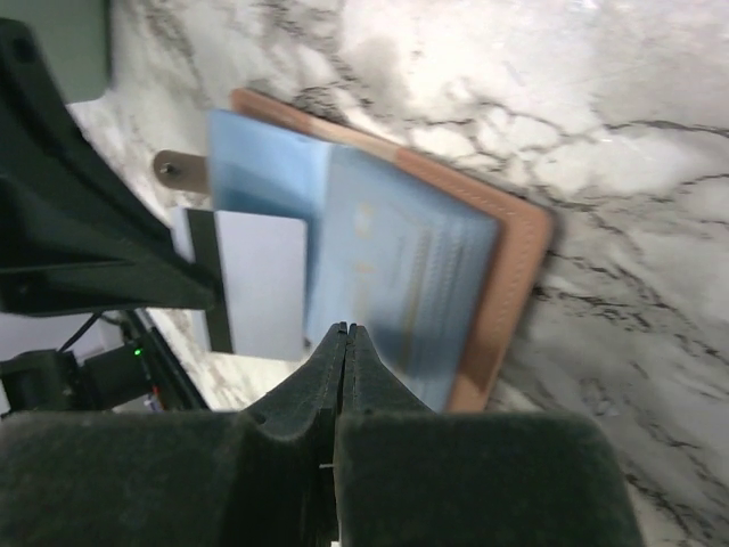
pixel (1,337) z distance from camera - 0.669 m
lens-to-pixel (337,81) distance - 0.161 m
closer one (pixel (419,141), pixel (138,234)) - pixel (419,141)
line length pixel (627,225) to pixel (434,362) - 0.067 m
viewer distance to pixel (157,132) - 0.311 m
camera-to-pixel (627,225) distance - 0.102 m
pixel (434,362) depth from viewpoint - 0.141 m
